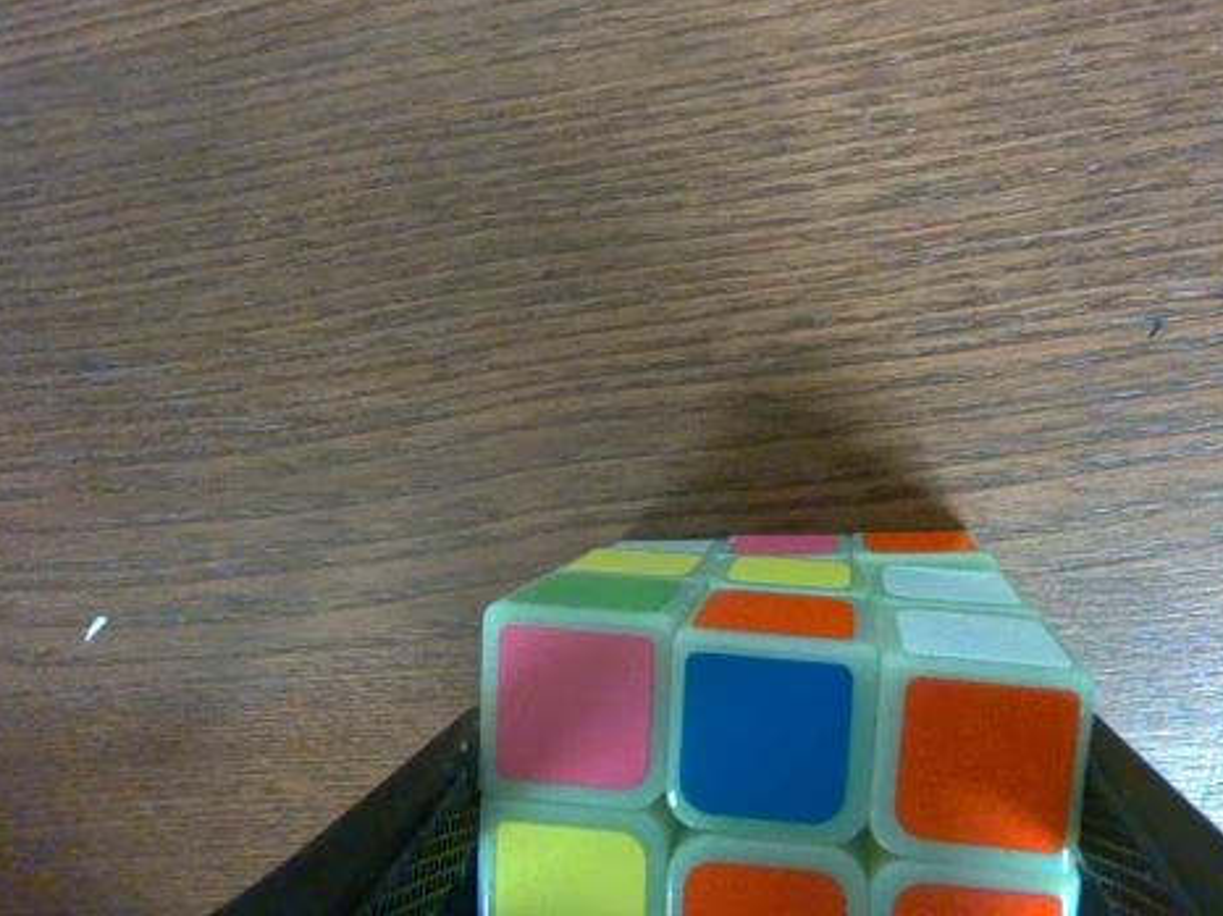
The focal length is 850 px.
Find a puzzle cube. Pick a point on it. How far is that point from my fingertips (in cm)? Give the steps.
Where the fingertips would meet: pixel (738, 753), depth ≈ 9.5 cm
Puzzle cube: pixel (985, 717), depth ≈ 7.6 cm
Ahead = object depth − fingertip depth = 7.6 − 9.5 = -1.9 cm
Right of the fingertips ≈ 2.2 cm
Down from the fingertips ≈ -1.0 cm
Total distance = √(ahead² + right² + down²) = √((-1.9)² + 2.2² + (-1.0)²) = 3.1 cm
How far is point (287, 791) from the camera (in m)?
0.148
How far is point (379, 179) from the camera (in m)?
0.137
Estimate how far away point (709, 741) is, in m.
0.078
